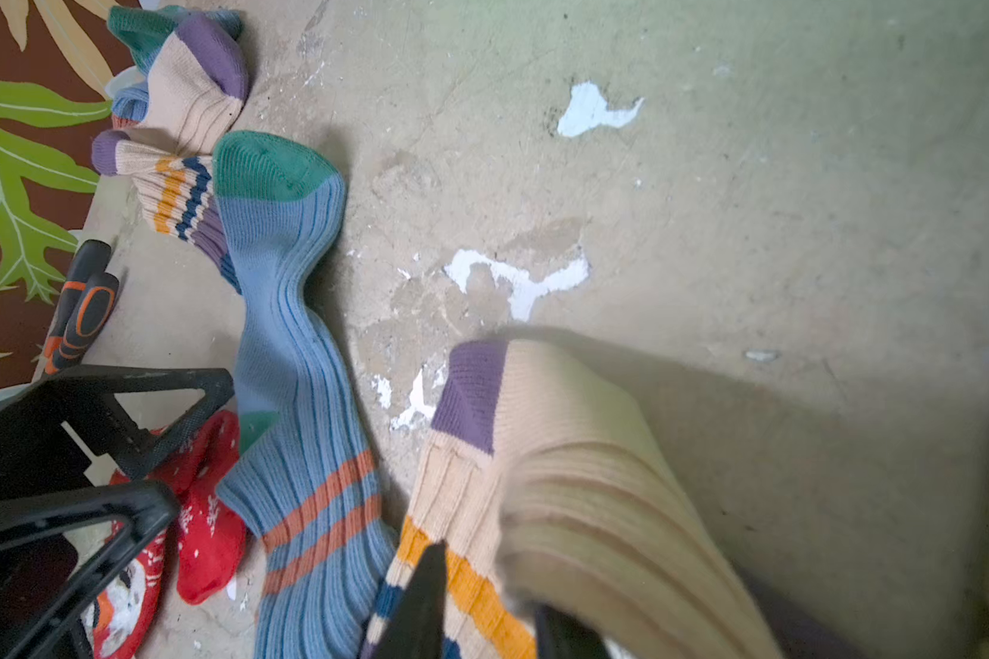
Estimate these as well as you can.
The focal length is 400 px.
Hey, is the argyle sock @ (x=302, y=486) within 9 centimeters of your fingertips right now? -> nope
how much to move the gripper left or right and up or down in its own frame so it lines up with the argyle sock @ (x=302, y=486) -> left by 8.4 centimeters, down by 5.0 centimeters
